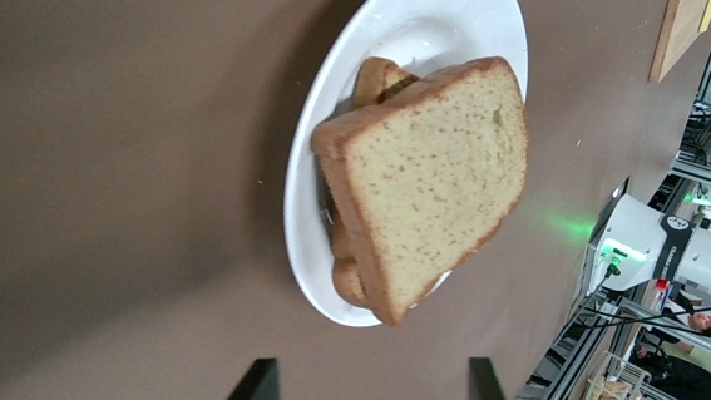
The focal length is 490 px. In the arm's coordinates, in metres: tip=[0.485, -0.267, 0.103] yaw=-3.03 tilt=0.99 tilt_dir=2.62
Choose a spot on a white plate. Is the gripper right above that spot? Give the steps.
White plate: pixel (448, 11)
Where the gripper would land: (198, 250)
Offset right in the image ≈ 0.167 m
Offset up in the image ≈ 0.074 m
Image right, in the arm's axes = (cos(yaw), sin(yaw)) = (cos(-3.03), sin(-3.03)) = (-0.994, -0.111)
Image up, in the arm's axes = (-sin(yaw), cos(yaw)) = (0.111, -0.994)
Move = offset right × image right + offset up × image up = 0.167 × (-0.994, -0.111) + 0.074 × (0.111, -0.994) = (-0.158, -0.092) m
New position = tip + move = (0.485, -0.267) + (-0.158, -0.092) = (0.327, -0.359) m
Distance to move = √((-0.158)² + (-0.092)²) = 0.183 m
Lined up (within 0.02 m)? 0.183 ≥ 0.02, so no
